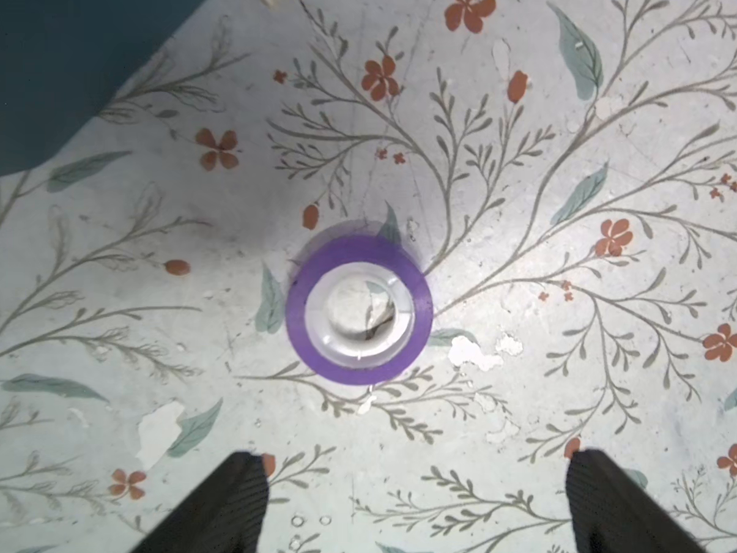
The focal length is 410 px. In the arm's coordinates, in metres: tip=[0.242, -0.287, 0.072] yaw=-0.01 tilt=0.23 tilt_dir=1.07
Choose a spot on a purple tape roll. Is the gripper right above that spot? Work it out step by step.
Purple tape roll: at (347, 249)
Going straight down, the gripper lands at: (410, 340)
Gap right in the picture ≈ -0.021 m
Gap up in the picture ≈ 0.033 m
Picture right, in the arm's axes = (cos(yaw), sin(yaw)) = (cos(-0.01), sin(-0.01)) = (1.000, -0.010)
Picture up, in the arm's axes = (-sin(yaw), cos(yaw)) = (0.010, 1.000)
Move = gap right × picture right + gap up × picture up = -0.021 × (1.000, -0.010) + 0.033 × (0.010, 1.000) = (-0.021, 0.033) m
Goal = tip + move = (0.242, -0.287) + (-0.021, 0.033) = (0.221, -0.254) m
Distance to move = √((-0.021)² + 0.033²) = 0.039 m
Lined up (within 0.02 m)? 0.039 ≥ 0.02, so no
